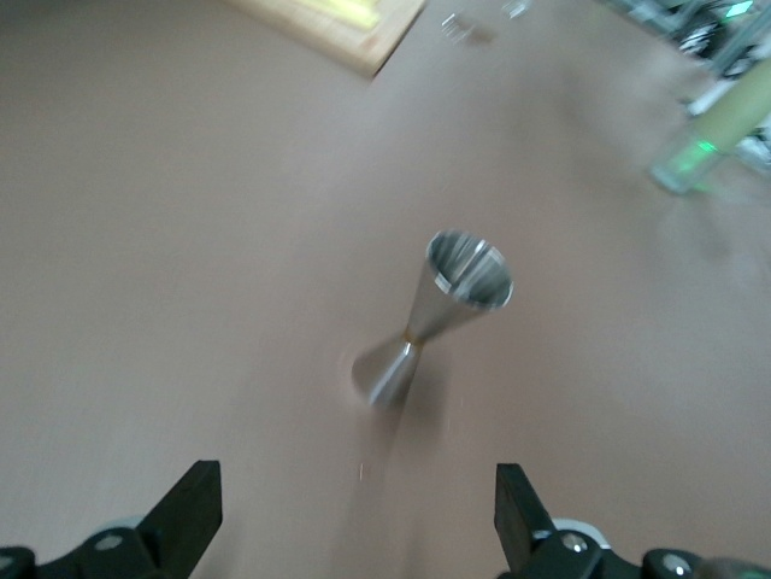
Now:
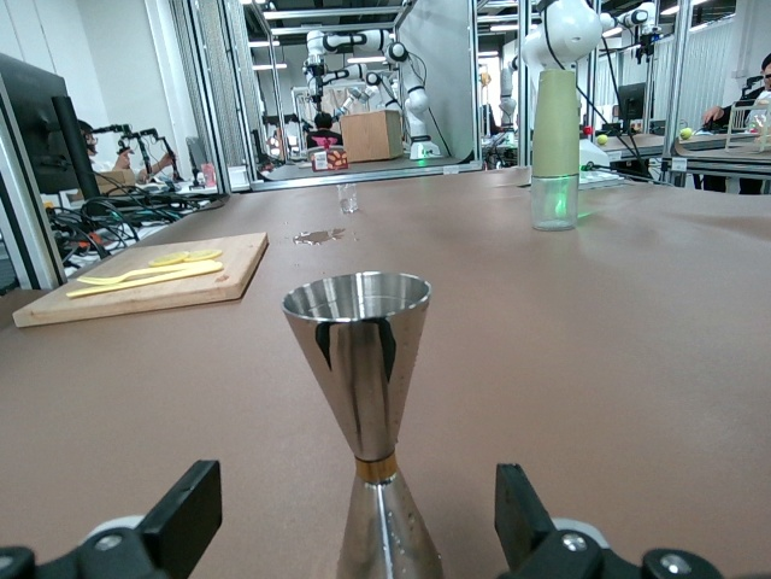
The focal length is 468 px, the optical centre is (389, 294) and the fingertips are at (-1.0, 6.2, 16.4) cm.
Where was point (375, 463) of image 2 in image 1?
[415, 335]
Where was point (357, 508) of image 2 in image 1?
[389, 346]
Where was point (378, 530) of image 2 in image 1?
[392, 362]
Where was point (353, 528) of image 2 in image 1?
[380, 352]
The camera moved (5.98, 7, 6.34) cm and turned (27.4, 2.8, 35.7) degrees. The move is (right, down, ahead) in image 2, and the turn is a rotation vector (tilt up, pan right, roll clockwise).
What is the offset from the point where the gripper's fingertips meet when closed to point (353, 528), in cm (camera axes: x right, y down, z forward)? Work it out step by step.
In image 1: (380, 352)
Lens distortion: small
Corrected for the turn = (380, 352) rotated by (-27.4, -2.8, -35.7) degrees = (475, 598)
Disparity in x = 475 - 353 = 122 px
Pixels from centre = 475 - 389 = 86 px
Depth = (focal length * move right - pixels from centre * move ahead) / disparity = (468 * 5.98 - 86 * 6.34) / 122 = (2798.64 - 545.24) / 122 = 2253.4 / 122 = 18.5 cm
Right of the camera = (x - centre x) * depth / focal length = (353 - 389) * 18.5 / 468 = -1.4 cm
Down from the camera = (y - centre y) * depth / focal length = (528 - 294) * 18.5 / 468 = 9.2 cm
Offset = (right, down, depth) - fingertips = (-1.4, 9.2, 18.5) - (-1.0, 6.2, 16.4) = (-0.4, 3.0, 2.1) cm
If I closed now, would that point be between the fingertips? no
